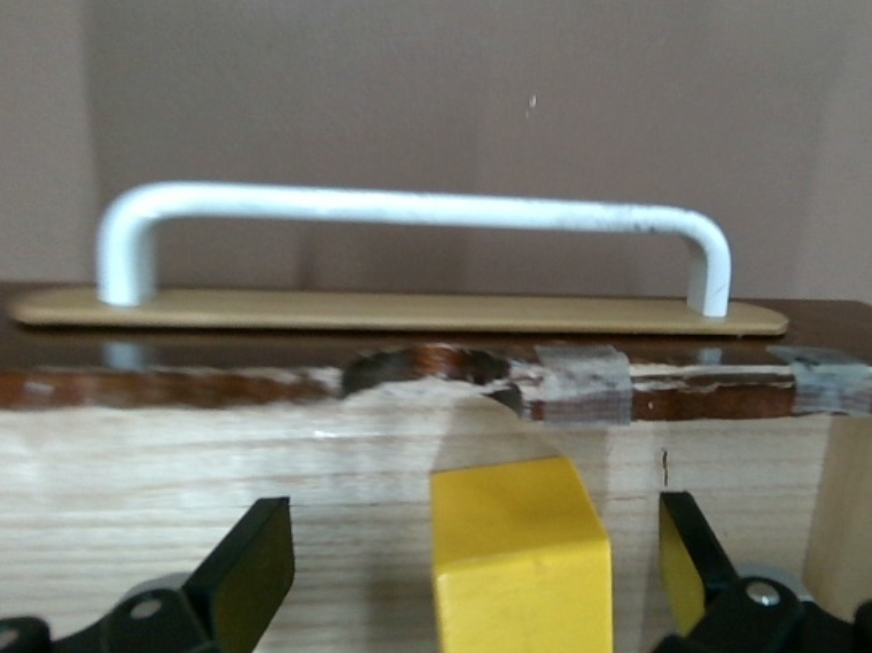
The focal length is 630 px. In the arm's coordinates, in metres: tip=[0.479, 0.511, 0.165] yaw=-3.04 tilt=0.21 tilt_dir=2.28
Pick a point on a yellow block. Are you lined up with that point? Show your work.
Yellow block: pixel (520, 538)
Where the gripper would land: (468, 422)
Offset right in the picture ≈ 0.011 m
Offset up in the picture ≈ -0.016 m
Picture right, in the arm's axes = (cos(yaw), sin(yaw)) = (cos(-3.04), sin(-3.04)) = (-0.995, -0.101)
Picture up, in the arm's axes = (-sin(yaw), cos(yaw)) = (0.101, -0.995)
Move = offset right · picture right + offset up · picture up = 0.011 · (-0.995, -0.101) + (-0.016) · (0.101, -0.995) = (-0.013, 0.015) m
New position = tip + move = (0.479, 0.511) + (-0.013, 0.015) = (0.466, 0.526) m
Length of the move = √((-0.013)² + 0.015²) = 0.01985 m
Lined up (within 0.02 m)? 0.01985 < 0.02, so yes
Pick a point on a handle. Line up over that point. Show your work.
Handle: pixel (126, 283)
Where the gripper would land: (468, 422)
Offset right in the picture ≈ -0.084 m
Offset up in the picture ≈ 0.060 m
Picture right, in the arm's axes = (cos(yaw), sin(yaw)) = (cos(-3.04), sin(-3.04)) = (-0.995, -0.101)
Picture up, in the arm's axes = (-sin(yaw), cos(yaw)) = (0.101, -0.995)
Move = offset right · picture right + offset up · picture up = -0.084 · (-0.995, -0.101) + 0.060 · (0.101, -0.995) = (0.090, -0.051) m
New position = tip + move = (0.479, 0.511) + (0.090, -0.051) = (0.569, 0.460) m
Length of the move = √(0.090² + (-0.051)²) = 0.103 m
Lined up already (within 0.02 m)? 0.103 ≥ 0.02, so no
